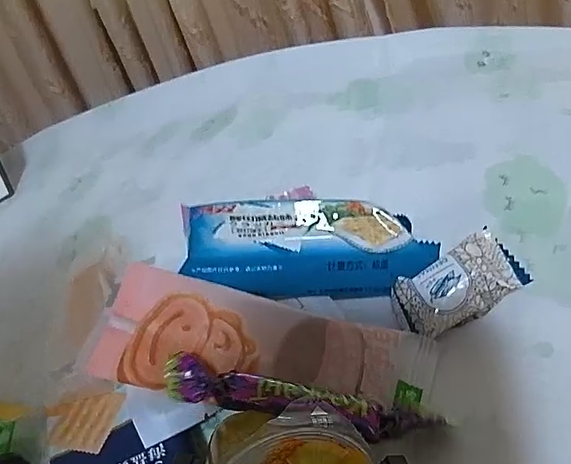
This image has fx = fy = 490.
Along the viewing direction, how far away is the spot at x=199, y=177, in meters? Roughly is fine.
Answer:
Approximately 0.34 meters.
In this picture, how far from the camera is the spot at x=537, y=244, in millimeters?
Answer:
189 millimeters, roughly.
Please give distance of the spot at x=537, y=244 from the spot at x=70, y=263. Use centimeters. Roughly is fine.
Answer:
I get 28 centimeters.
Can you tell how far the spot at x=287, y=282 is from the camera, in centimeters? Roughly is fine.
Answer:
Roughly 17 centimeters.
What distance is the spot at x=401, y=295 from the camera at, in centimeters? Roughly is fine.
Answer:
About 17 centimeters from the camera.
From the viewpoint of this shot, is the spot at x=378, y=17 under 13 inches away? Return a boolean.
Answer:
false
